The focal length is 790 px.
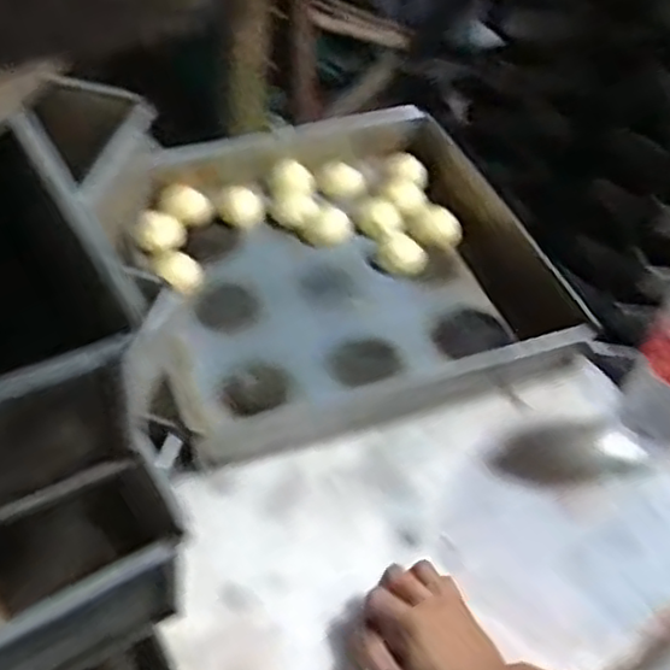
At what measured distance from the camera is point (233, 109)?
1.786 metres

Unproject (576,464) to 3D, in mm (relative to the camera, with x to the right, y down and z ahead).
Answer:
(225, 120, 755)

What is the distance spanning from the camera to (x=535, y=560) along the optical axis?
0.688 m

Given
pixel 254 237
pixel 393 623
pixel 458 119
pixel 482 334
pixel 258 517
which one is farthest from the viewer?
pixel 458 119

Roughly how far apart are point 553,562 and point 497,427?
129mm

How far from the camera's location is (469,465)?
73.6 cm

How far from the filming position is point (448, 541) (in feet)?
2.264

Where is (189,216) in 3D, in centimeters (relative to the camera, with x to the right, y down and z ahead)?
(-16.9, -13.8, 90.8)

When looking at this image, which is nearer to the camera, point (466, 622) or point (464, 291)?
point (466, 622)

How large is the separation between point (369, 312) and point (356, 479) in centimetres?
20.3

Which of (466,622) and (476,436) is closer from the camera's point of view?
(466,622)

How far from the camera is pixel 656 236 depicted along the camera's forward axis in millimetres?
1486

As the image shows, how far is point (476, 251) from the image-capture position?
0.907 metres

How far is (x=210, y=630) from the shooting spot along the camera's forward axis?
627 mm

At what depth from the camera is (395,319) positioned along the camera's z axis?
2.777 ft

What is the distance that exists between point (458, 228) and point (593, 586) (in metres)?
0.417

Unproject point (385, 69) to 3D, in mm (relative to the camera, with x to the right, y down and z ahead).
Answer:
(148, -788, 2305)

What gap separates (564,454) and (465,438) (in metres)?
0.094

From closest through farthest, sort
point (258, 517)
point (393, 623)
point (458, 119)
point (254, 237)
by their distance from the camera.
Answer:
point (393, 623) → point (258, 517) → point (254, 237) → point (458, 119)

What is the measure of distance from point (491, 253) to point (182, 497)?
43.2 centimetres

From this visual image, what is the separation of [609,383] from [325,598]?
359 mm

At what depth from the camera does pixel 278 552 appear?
67.6cm

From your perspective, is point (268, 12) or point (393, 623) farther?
point (268, 12)
